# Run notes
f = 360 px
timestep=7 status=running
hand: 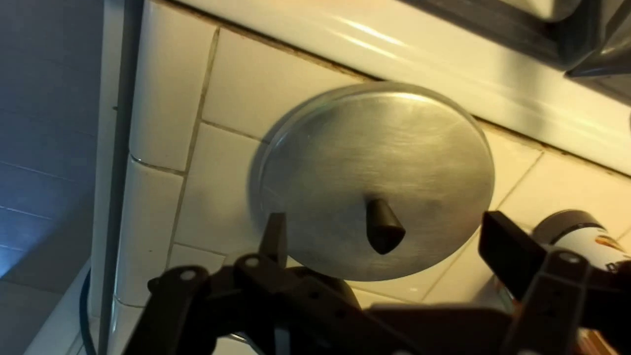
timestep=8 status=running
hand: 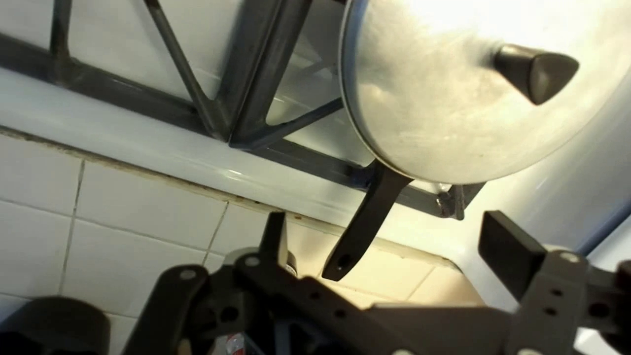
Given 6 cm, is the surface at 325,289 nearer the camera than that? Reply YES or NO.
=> NO.
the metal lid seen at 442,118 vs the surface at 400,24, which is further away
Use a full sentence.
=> Out of the metal lid seen at 442,118 and the surface at 400,24, the one further from the camera is the metal lid seen at 442,118.
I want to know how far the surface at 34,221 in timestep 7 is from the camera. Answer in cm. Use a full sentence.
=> Seen from the camera, the surface at 34,221 in timestep 7 lies at a depth of 147.7 cm.
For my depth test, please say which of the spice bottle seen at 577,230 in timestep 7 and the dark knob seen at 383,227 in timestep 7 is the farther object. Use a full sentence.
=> Of the spice bottle seen at 577,230 in timestep 7 and the dark knob seen at 383,227 in timestep 7, the one with the larger depth is the spice bottle.
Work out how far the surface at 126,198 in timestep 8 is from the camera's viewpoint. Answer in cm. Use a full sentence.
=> Relative to the camera, the surface at 126,198 in timestep 8 sits at a depth of 29.3 cm.
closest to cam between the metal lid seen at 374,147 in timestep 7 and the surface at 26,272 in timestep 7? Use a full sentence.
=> Depth-wise, of the metal lid seen at 374,147 in timestep 7 and the surface at 26,272 in timestep 7, the nearer is the metal lid seen at 374,147 in timestep 7.
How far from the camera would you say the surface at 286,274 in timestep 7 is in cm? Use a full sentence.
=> The surface at 286,274 in timestep 7 sits 10.6 cm from the camera.
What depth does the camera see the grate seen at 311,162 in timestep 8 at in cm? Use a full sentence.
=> The distance from the camera to the grate seen at 311,162 in timestep 8 comes out to 30.3 cm.
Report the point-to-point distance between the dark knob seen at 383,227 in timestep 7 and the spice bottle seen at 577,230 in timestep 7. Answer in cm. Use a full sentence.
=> A string stretched from the dark knob seen at 383,227 in timestep 7 to the spice bottle seen at 577,230 in timestep 7 would measure 16.0 cm.
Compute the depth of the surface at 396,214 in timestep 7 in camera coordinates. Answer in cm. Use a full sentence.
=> In camera coordinates, the surface at 396,214 in timestep 7 has a depth of 23.4 cm.
